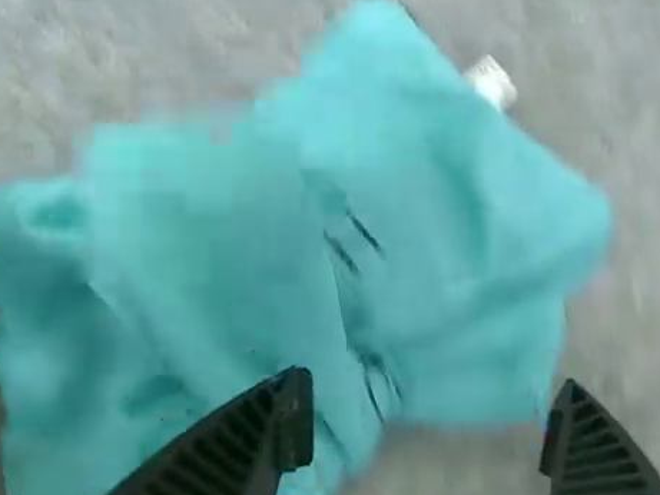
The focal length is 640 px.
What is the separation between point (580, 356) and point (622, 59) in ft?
0.42

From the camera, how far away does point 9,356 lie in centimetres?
22.9

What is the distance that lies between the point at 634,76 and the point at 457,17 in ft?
0.26

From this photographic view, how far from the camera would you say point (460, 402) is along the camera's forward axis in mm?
243

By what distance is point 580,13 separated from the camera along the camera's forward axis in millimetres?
270

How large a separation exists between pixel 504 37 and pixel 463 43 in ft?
0.06

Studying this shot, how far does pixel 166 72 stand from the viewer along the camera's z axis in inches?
9.93

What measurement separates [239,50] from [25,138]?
3.37 inches

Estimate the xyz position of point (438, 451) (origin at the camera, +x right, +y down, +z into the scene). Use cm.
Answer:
(4.6, 8.6, 26.5)

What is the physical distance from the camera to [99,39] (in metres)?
0.25

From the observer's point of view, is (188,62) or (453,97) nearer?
(453,97)

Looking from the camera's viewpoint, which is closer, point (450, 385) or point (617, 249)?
point (450, 385)

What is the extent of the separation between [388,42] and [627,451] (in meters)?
0.17

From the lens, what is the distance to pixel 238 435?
4.27 inches

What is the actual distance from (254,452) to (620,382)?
0.718 feet

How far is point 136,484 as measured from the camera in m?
0.09

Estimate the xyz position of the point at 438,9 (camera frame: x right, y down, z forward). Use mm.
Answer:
(44, -95, 263)

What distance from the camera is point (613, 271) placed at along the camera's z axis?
0.27m

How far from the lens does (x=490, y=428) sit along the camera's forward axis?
26.7 cm

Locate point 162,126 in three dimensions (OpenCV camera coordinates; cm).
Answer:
(-6.0, -4.3, 24.0)

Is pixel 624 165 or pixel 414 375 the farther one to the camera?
pixel 624 165
